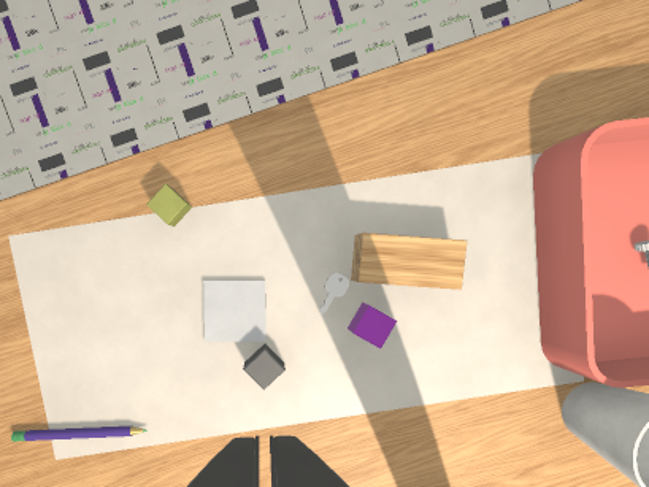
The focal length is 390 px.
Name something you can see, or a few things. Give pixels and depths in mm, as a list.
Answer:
- tile (234,310): 381 mm
- key (334,289): 398 mm
- cube (372,325): 374 mm
- block (264,367): 359 mm
- pen (75,433): 346 mm

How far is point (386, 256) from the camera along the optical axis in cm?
37.2

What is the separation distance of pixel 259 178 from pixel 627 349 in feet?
1.377

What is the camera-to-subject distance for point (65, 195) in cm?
36.9

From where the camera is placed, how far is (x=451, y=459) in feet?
1.348

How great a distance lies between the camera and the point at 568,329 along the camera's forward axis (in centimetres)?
39.1

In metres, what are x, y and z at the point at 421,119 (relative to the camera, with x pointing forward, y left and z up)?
(0.423, -0.091, 0.117)

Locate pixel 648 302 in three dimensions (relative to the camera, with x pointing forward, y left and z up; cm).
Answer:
(44.4, -32.7, -6.6)

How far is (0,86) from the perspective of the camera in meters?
0.966

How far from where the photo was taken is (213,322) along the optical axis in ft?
1.237

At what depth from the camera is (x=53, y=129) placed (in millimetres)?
978

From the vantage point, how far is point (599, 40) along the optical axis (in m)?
0.451
